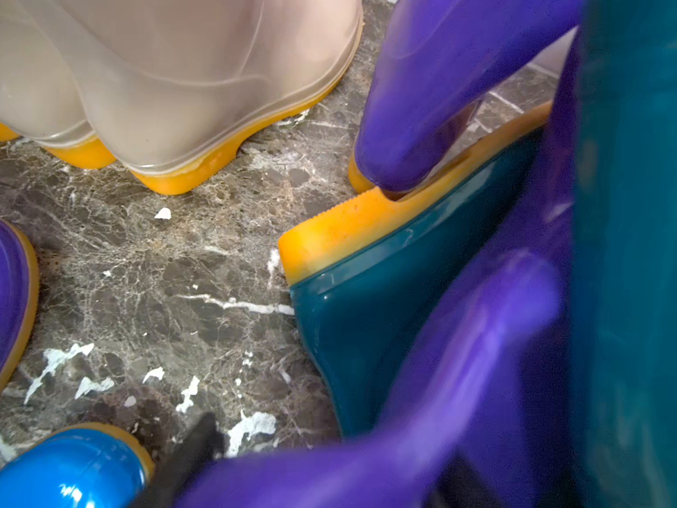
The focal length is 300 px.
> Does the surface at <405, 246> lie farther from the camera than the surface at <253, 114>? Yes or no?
No.
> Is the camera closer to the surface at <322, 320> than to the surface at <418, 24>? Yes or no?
No.
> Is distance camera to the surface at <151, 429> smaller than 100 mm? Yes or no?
No.
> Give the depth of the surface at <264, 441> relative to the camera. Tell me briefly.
About 179 mm.
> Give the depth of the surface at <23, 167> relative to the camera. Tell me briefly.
It's roughly 190 mm from the lens.
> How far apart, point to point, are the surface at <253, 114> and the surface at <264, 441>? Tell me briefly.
It comes to 202 mm.
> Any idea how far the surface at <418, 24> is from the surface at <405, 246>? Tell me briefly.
I get 95 mm.
